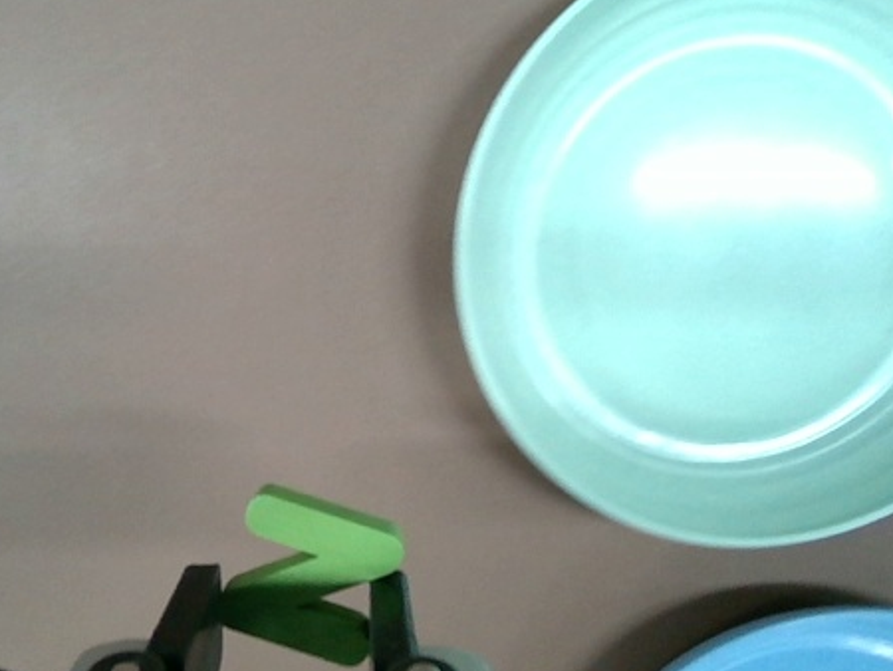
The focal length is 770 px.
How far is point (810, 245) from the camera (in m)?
0.26
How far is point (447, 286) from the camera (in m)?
0.27
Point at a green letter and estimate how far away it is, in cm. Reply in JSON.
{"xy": [310, 570], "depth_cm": 15.0}
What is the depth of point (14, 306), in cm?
27.9
